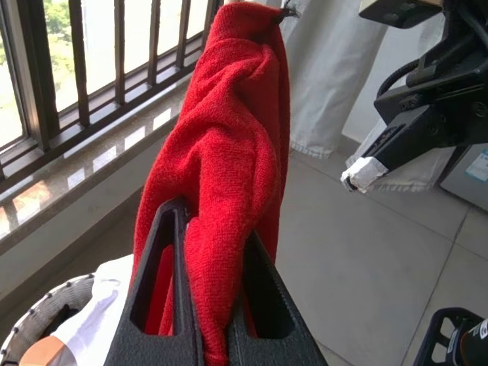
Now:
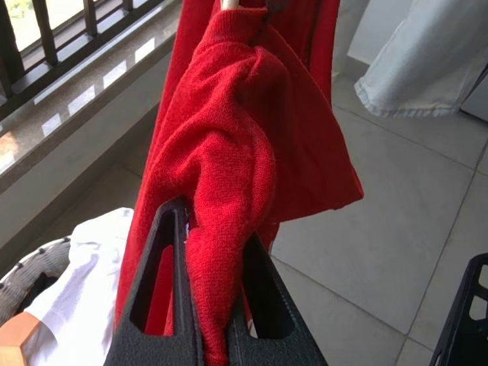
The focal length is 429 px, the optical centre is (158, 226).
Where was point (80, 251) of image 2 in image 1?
[102, 286]
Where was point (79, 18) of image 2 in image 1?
[111, 87]
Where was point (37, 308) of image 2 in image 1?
[63, 333]
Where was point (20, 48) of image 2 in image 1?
[59, 109]
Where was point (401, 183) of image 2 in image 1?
[387, 249]
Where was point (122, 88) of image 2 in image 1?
[141, 150]
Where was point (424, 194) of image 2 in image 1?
[407, 260]
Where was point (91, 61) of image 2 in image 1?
[116, 124]
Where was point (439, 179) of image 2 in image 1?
[421, 247]
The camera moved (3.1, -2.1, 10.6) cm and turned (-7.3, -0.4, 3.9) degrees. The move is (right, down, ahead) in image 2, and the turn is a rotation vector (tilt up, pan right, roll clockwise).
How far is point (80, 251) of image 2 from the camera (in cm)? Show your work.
In image 1: (102, 286)
Lens distortion: small
With the camera's turn undone = (102, 286) rotated by (7.3, 0.4, -3.9) degrees = (108, 234)
Parallax in x = 108 - 80 = 28 px
Pixels from centre = 108 - 158 = -50 px
Depth = (focal length * move right - pixels from centre * move ahead) / parallax = (429 * 3.1 - (-50) * 10.6) / 28 = (1329.9 - (-530)) / 28 = 1859.9 / 28 = 66.4 cm
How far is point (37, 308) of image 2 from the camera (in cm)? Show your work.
In image 1: (63, 333)
Lens distortion: small
With the camera's turn undone = (63, 333) rotated by (7.3, 0.4, -3.9) degrees = (74, 282)
Parallax in x = 74 - 37 = 37 px
Pixels from centre = 74 - 158 = -84 px
Depth = (focal length * move right - pixels from centre * move ahead) / parallax = (429 * 3.1 - (-84) * 10.6) / 37 = (1329.9 - (-890.4)) / 37 = 2220.3 / 37 = 60.0 cm
